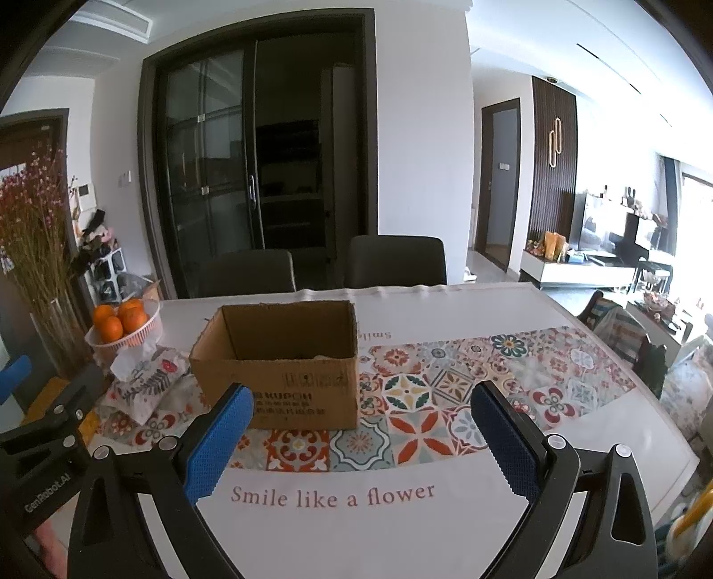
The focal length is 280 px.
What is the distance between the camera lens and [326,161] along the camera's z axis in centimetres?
158.6

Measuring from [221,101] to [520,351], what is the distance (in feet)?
6.435

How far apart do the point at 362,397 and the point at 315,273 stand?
1670mm

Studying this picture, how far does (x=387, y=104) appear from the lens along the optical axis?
123.1 cm

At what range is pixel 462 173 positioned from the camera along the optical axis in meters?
1.460

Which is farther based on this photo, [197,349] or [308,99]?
[308,99]

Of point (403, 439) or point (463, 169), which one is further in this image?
point (463, 169)

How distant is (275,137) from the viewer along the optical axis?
152.7cm

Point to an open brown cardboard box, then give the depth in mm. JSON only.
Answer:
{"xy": [285, 361], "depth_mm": 319}

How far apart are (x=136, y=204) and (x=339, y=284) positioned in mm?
1636

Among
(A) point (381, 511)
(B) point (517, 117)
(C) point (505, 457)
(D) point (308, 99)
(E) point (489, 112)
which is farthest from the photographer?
(E) point (489, 112)

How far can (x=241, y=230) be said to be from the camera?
5.332 ft

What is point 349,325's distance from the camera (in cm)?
46.4

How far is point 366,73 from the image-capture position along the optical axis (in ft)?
3.727

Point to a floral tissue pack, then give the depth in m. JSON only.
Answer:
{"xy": [145, 385], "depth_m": 0.381}

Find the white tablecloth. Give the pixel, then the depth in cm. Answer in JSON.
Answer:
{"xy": [334, 526], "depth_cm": 25.8}

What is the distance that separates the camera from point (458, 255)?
5.672 feet

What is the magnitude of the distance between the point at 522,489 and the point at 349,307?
39.5 cm

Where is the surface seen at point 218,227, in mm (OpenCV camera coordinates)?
(-945, -527, 1598)

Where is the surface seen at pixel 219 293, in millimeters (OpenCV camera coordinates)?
(-491, -46, 862)
